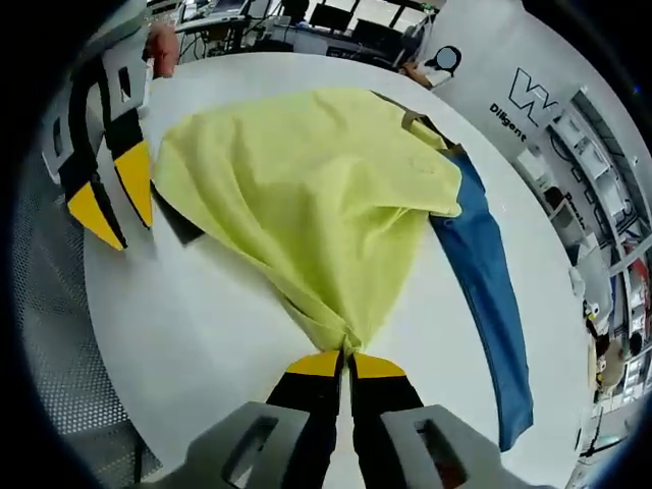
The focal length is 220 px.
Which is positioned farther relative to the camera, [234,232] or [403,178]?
[403,178]

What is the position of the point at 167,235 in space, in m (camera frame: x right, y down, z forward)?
(-0.124, -0.014, 0.118)

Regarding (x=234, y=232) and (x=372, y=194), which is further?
(x=372, y=194)

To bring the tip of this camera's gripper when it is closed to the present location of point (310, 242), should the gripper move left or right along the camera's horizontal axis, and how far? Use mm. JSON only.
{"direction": "left", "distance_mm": 29}

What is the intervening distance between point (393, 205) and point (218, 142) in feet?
0.506

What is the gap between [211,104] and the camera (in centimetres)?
20.2

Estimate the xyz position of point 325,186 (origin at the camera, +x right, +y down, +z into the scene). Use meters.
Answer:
(-0.009, -0.044, 0.135)

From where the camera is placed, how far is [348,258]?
0.467ft

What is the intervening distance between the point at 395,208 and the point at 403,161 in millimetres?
90

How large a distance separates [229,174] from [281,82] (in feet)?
0.969

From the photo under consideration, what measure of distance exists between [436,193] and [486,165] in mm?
404

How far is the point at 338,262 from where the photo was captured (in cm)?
13.2

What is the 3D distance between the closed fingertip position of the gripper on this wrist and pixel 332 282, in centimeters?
4.1

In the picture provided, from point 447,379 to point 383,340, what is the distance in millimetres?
71

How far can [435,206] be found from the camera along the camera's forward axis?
180 millimetres

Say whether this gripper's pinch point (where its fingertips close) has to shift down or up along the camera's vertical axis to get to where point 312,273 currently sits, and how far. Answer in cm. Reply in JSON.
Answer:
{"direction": "up", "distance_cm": 4.4}

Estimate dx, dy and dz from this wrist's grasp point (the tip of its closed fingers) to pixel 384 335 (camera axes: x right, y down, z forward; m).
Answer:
(0.020, 0.001, 0.012)

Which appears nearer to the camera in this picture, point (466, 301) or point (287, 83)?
point (466, 301)

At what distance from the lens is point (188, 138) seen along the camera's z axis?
13.4 cm

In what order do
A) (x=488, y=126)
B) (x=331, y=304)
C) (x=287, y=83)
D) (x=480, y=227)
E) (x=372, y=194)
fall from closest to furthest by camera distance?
(x=331, y=304)
(x=372, y=194)
(x=480, y=227)
(x=287, y=83)
(x=488, y=126)

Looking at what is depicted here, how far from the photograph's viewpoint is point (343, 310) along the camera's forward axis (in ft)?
0.421

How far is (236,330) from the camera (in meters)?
0.111

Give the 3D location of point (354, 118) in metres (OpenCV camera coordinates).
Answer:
(0.019, -0.177, 0.239)

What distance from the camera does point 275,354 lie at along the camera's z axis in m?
0.113

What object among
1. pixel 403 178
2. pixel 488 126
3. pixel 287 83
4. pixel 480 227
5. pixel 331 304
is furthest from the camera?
pixel 488 126

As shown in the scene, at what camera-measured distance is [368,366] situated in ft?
0.288

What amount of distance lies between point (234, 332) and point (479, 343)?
208 millimetres
